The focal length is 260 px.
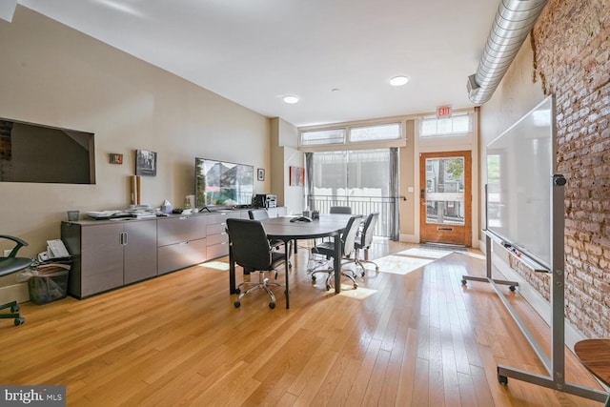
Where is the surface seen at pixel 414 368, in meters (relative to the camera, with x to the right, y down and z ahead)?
(0.72, 1.08, 1.70)

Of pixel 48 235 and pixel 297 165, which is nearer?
pixel 48 235

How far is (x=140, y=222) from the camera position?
322 cm

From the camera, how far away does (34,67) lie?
2.67 meters

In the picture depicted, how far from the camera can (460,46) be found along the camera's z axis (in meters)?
3.17

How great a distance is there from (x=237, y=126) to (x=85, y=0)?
3.02 meters

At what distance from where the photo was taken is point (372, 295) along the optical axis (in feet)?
9.53

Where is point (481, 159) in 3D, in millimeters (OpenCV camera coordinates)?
(3553, -881, 5191)

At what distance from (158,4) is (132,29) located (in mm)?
653

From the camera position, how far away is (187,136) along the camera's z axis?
14.2 ft

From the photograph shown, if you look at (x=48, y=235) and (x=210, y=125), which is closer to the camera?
(x=48, y=235)

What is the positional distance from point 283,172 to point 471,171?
4.11 meters

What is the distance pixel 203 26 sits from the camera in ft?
9.27

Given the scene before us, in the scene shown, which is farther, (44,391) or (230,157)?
(230,157)

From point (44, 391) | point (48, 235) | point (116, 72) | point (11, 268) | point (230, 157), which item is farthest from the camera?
point (230, 157)

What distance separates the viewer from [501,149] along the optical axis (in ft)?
8.27

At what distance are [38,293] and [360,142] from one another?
6.09 metres

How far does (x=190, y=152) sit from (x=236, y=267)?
2109 mm

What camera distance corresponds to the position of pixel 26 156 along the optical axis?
124 inches

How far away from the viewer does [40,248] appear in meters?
2.76

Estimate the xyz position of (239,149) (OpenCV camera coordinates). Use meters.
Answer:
(-1.38, -1.15, 5.48)

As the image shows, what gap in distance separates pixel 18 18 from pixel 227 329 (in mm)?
3643

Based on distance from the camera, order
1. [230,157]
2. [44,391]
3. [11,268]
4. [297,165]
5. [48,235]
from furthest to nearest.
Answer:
1. [297,165]
2. [230,157]
3. [48,235]
4. [11,268]
5. [44,391]
